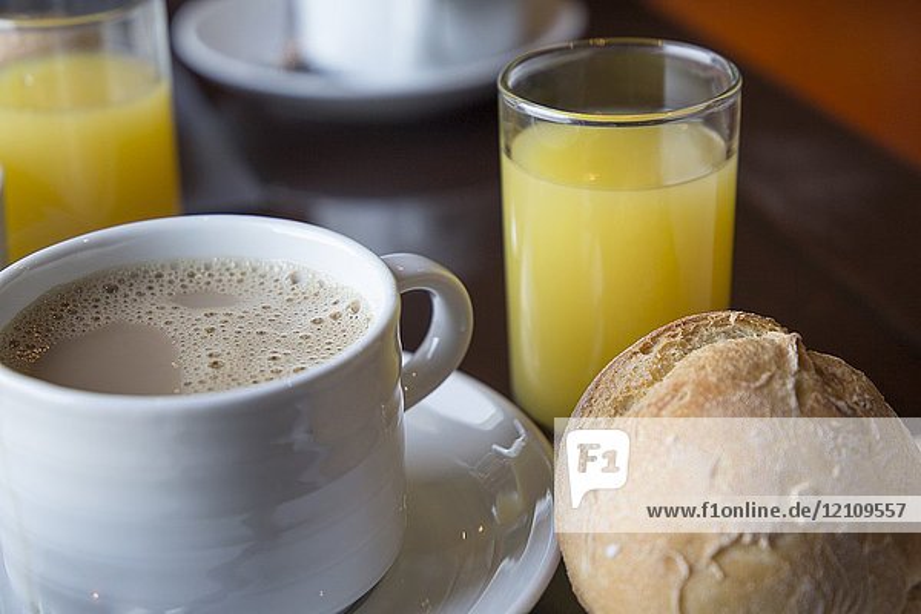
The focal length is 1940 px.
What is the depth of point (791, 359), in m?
0.398
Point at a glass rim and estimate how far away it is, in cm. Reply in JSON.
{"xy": [617, 117], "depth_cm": 46.2}
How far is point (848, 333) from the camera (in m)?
0.529
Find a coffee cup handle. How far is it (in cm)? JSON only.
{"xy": [439, 327], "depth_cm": 46.0}
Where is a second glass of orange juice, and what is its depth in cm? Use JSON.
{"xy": [610, 204], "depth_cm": 47.9}
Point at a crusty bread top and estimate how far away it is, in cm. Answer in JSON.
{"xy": [729, 373], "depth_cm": 39.4}
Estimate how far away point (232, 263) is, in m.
0.448
